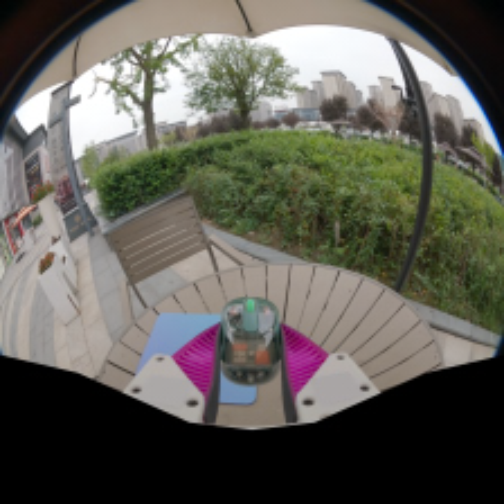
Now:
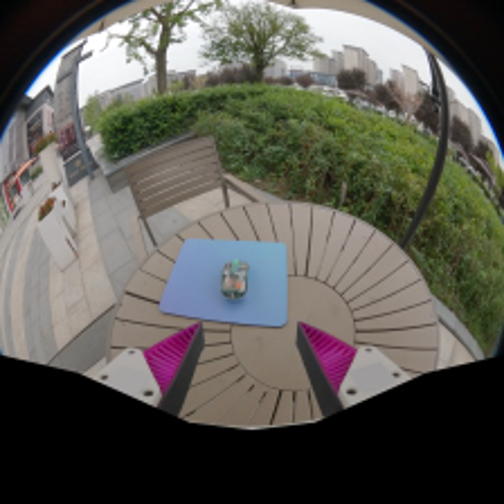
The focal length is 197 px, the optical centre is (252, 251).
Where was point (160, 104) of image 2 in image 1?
[151, 161]
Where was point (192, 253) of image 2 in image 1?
[165, 327]
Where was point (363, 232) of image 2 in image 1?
[349, 283]
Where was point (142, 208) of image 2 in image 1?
[131, 273]
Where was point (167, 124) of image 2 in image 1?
[159, 181]
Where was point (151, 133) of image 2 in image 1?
[145, 191]
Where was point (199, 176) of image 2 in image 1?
[183, 239]
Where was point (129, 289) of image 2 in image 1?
[110, 358]
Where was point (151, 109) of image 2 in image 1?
[142, 165]
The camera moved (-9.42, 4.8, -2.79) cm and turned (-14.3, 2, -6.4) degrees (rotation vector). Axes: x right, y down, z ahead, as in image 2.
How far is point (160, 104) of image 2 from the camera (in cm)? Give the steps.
Same point in image 1: (151, 161)
Lens distortion: too large to triangulate
Depth ≈ 213.0 cm
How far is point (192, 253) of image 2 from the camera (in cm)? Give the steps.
Same point in image 1: (165, 327)
Lens distortion: too large to triangulate
Depth ≈ 47.4 cm
